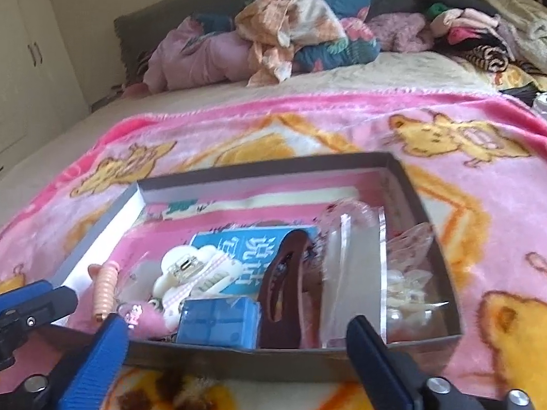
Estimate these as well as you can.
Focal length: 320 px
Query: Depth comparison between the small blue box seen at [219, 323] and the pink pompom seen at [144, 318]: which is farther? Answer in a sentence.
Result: Comparing the pink pompom seen at [144, 318] and the small blue box seen at [219, 323], the more distant object is the pink pompom.
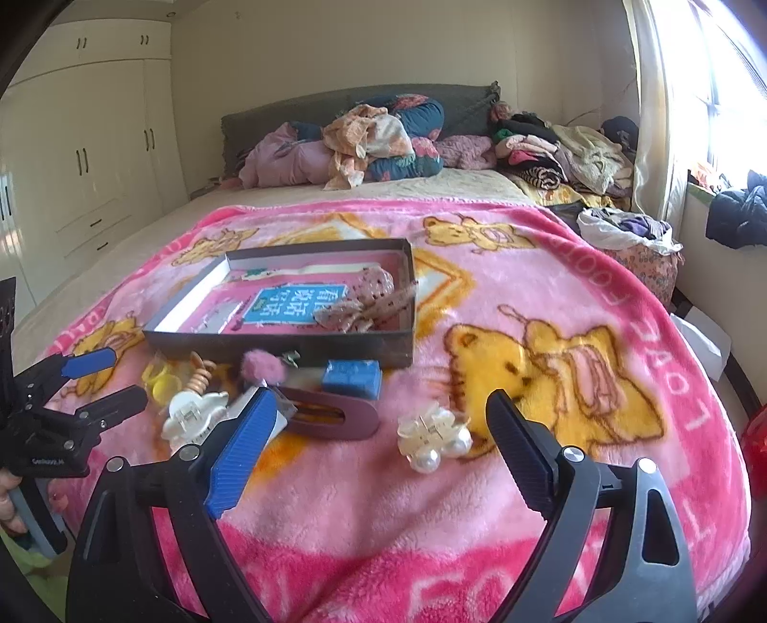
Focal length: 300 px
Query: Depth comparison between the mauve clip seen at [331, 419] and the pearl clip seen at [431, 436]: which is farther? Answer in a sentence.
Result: Comparing the pearl clip seen at [431, 436] and the mauve clip seen at [331, 419], the more distant object is the mauve clip.
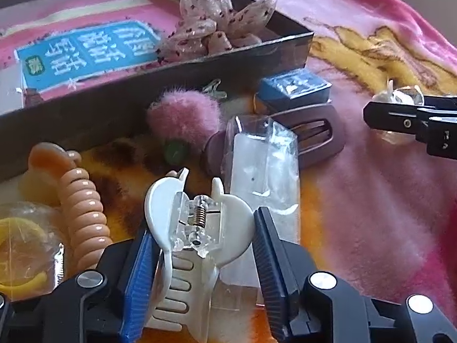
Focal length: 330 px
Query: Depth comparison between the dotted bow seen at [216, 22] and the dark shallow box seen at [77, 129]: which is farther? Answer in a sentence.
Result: Comparing the dark shallow box seen at [77, 129] and the dotted bow seen at [216, 22], the more distant object is the dotted bow.
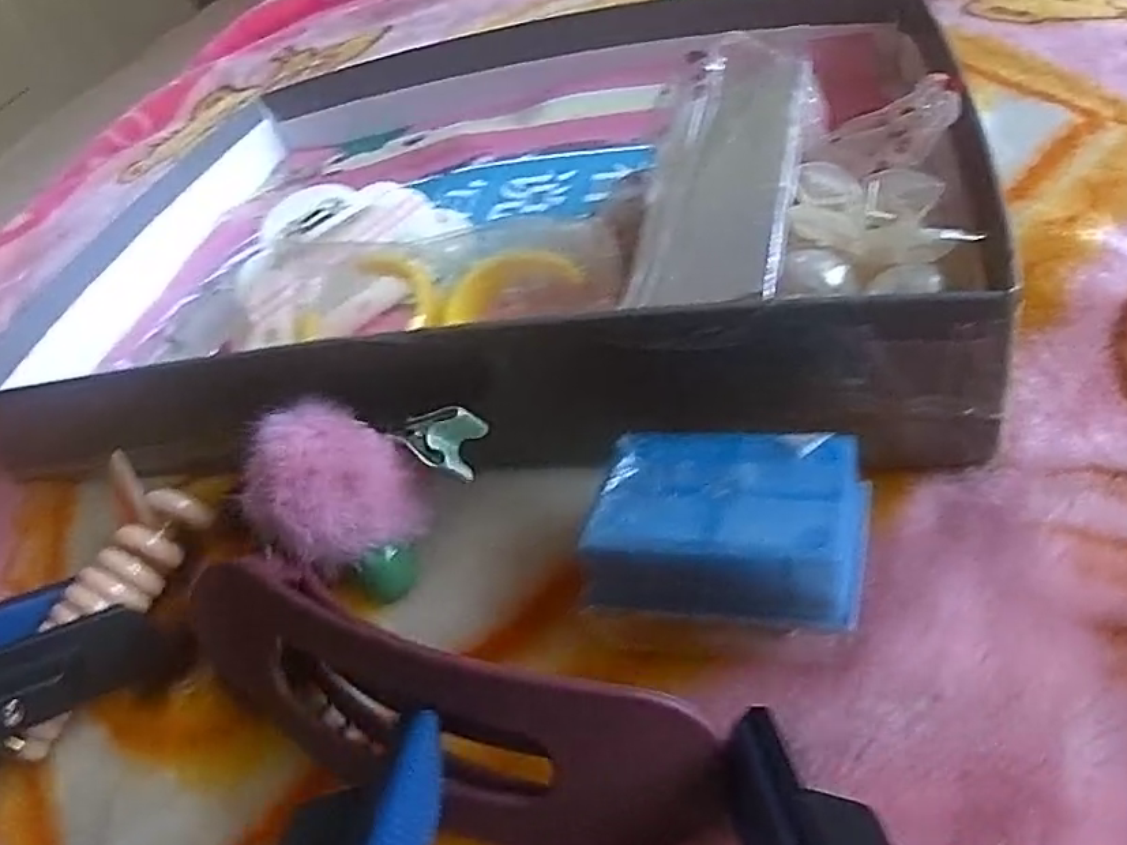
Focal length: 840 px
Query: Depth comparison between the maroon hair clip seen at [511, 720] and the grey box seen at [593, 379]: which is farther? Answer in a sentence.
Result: Comparing the grey box seen at [593, 379] and the maroon hair clip seen at [511, 720], the more distant object is the grey box.
